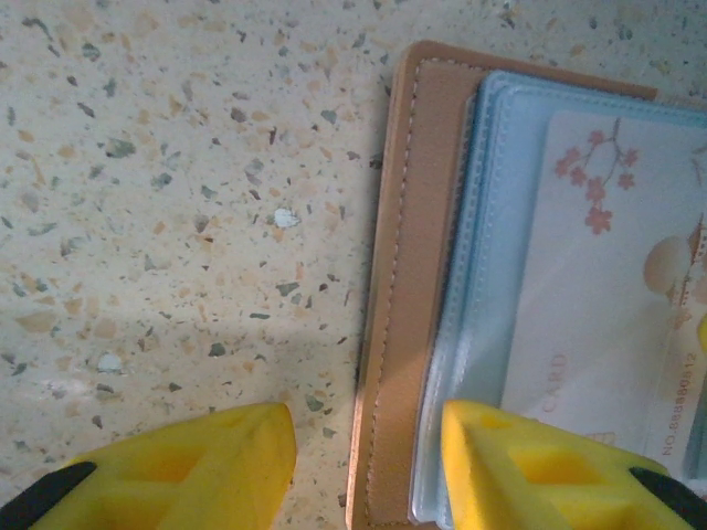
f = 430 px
Operator: Is the white credit card seen at <619, 277> sitting left or right of the tan card holder seen at <403, 254> in the photo?
Robot: right
Operator: what vertical direction in the picture gets the gripper closer to the white credit card seen at <619, 277>, down or up?
Robot: up
Operator: Looking at this image, if the gripper moves 2.1 centimeters forward, will the fingertips stop short of the tan card holder seen at <403, 254>?
Robot: no
